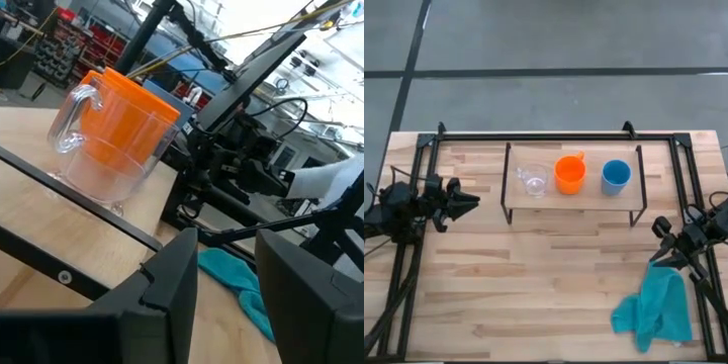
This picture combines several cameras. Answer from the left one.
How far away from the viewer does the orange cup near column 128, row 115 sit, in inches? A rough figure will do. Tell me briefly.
Looks like 12 inches.
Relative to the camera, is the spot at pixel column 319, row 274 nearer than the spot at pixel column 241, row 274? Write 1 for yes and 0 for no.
1
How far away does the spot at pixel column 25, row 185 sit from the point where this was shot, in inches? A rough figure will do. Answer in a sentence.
It's roughly 9 inches from the lens.
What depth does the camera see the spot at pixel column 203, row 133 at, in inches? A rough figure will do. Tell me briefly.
28 inches from the camera.
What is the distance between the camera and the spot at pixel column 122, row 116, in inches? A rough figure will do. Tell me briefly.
About 12 inches from the camera.
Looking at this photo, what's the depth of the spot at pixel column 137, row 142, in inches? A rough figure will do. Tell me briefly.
Estimated at 12 inches.
